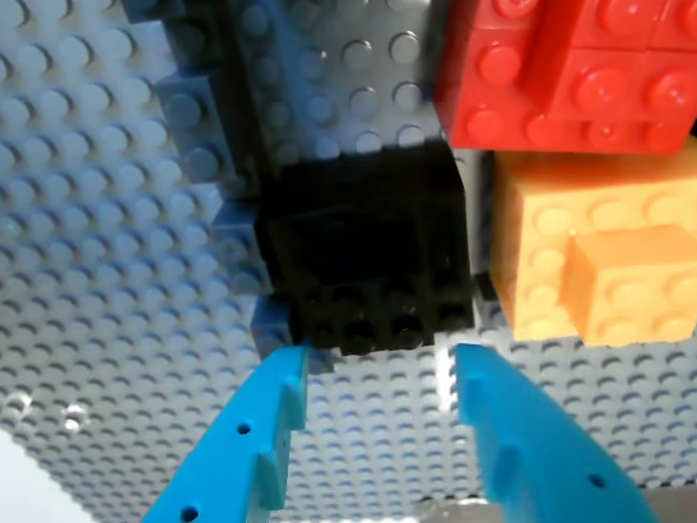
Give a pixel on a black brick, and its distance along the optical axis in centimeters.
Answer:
(366, 251), 8.1 centimetres
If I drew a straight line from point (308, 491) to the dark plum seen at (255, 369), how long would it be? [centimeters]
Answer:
not found
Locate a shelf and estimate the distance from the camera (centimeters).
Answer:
not in this picture
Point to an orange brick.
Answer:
(609, 251)
